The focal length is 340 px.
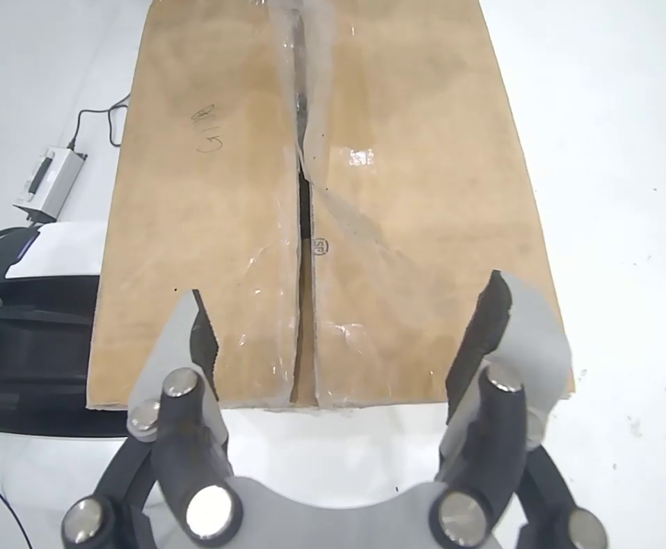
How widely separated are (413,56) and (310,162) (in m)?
0.100

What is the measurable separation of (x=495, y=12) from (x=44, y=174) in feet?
4.556

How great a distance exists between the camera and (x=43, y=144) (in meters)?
1.236

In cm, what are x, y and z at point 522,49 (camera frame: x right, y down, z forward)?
(23.2, -27.8, 40.2)

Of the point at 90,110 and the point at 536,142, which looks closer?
the point at 536,142

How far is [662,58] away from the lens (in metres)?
0.378

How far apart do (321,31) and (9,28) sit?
2.167 metres

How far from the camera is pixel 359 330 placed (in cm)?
15.5

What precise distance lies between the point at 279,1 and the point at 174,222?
171 mm

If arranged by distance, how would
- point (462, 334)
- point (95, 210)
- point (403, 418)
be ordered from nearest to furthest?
point (462, 334), point (403, 418), point (95, 210)

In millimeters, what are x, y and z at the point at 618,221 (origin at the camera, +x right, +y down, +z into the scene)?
(291, -55, 325)

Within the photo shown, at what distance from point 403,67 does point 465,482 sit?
0.726 ft

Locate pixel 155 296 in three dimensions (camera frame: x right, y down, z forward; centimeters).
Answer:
(-9.6, 1.2, 17.8)

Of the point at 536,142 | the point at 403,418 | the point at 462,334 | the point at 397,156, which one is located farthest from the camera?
the point at 536,142

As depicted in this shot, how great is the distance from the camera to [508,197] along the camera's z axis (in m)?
0.172

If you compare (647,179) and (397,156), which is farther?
(647,179)

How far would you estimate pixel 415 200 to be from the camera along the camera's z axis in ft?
0.575

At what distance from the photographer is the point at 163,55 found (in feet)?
0.750

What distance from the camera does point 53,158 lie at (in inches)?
45.03

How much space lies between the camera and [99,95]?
1285mm

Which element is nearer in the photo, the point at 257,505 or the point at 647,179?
the point at 257,505

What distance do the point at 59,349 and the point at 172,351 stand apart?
76.6 cm

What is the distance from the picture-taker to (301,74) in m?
0.207
